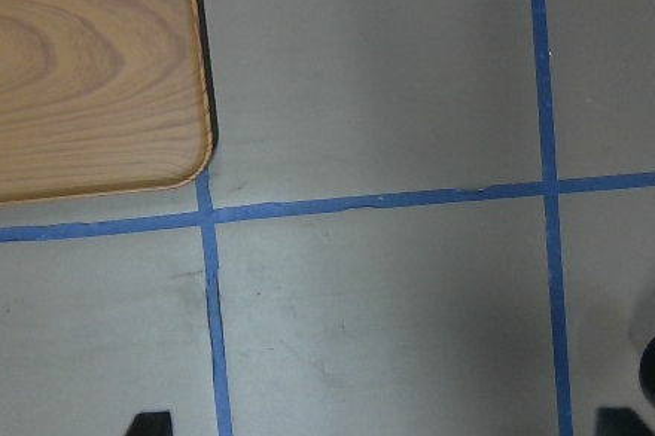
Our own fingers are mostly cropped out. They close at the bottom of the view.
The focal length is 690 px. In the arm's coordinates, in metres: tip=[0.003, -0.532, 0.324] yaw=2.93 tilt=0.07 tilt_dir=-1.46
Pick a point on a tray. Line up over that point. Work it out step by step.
Tray: pixel (26, 49)
Going straight down, the gripper lands at: (354, 240)
Offset right in the image ≈ -0.229 m
Offset up in the image ≈ 0.136 m
Image right, in the arm's axes = (cos(yaw), sin(yaw)) = (cos(2.93), sin(2.93)) = (-0.978, 0.210)
Image up, in the arm's axes = (-sin(yaw), cos(yaw)) = (-0.210, -0.978)
Move = offset right · image right + offset up · image up = -0.229 · (-0.978, 0.210) + 0.136 · (-0.210, -0.978) = (0.195, -0.181) m
Goal = tip + move = (0.003, -0.532) + (0.195, -0.181) = (0.198, -0.713) m
Length of the move = √(0.195² + (-0.181)²) = 0.266 m
Lined up to begin with (within 0.02 m)? 0.266 ≥ 0.02, so no
